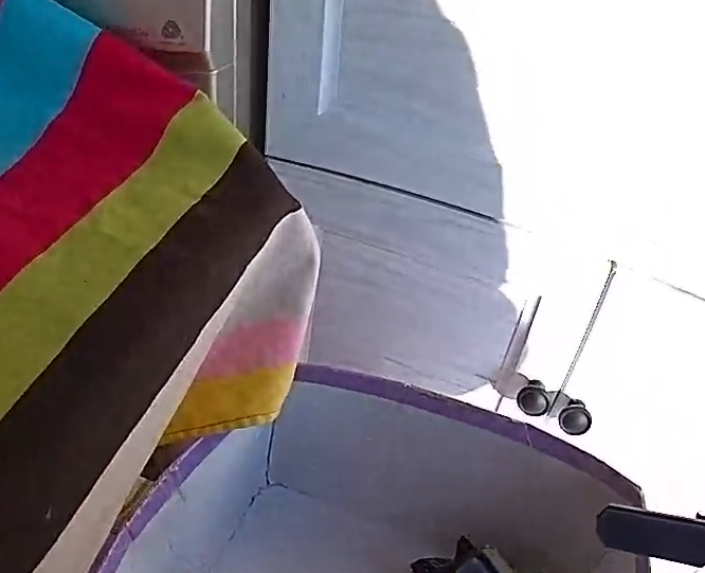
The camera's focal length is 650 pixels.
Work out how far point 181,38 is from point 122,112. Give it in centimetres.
6.5 centimetres
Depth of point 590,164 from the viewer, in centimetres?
40.7 centimetres
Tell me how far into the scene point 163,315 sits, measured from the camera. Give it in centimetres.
23.6 centimetres
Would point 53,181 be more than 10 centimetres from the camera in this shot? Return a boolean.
true
